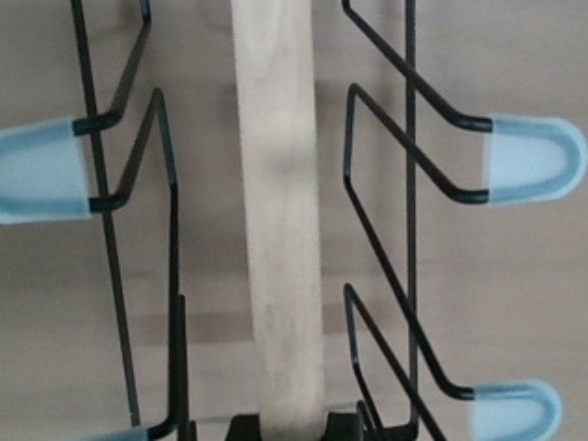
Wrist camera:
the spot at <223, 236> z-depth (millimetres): 345
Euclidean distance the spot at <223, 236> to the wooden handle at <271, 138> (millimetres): 221
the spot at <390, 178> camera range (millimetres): 338
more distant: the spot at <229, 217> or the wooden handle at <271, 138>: spot at <229, 217>
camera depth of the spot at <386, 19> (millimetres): 306
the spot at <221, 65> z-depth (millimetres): 311
